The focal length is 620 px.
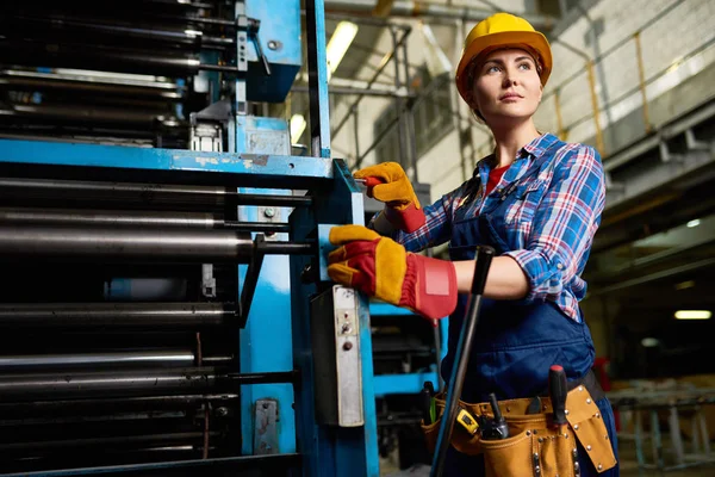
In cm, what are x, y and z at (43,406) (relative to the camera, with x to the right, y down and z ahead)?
(-84, 45, 165)

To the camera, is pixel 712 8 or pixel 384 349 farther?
pixel 712 8

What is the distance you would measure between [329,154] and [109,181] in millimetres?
491

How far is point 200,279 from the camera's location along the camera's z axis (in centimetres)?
220

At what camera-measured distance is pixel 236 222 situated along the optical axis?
136 centimetres

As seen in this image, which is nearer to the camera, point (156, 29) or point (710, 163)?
point (156, 29)

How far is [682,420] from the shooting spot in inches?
300

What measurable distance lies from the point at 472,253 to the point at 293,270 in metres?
0.46

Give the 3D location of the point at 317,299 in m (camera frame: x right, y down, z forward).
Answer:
(-0.08, 0.13, 1.28)

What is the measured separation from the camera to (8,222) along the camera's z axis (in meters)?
1.18

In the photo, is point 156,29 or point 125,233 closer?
point 125,233

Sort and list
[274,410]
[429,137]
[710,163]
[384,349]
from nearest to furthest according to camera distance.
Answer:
1. [274,410]
2. [384,349]
3. [710,163]
4. [429,137]

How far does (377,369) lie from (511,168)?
2529 mm

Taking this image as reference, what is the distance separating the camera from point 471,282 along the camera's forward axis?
123 centimetres

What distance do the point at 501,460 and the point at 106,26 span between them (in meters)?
1.91

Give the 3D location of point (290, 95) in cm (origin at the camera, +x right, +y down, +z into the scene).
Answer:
(-29, -62, 267)

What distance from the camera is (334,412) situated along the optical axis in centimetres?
116

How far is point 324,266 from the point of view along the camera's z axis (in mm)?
1200

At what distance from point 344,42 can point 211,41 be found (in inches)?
217

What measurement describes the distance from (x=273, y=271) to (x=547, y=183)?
1036 mm

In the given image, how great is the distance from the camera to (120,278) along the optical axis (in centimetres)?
215

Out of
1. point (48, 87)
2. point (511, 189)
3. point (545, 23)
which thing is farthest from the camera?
point (545, 23)

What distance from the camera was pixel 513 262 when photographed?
1224mm
